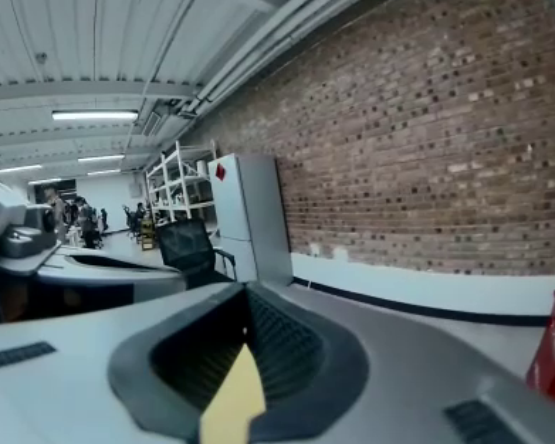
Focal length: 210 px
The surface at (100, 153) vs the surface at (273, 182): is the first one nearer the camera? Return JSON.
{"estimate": false}
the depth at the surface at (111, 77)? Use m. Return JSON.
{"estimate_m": 1.75}
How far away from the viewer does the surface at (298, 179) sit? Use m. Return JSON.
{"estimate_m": 2.11}
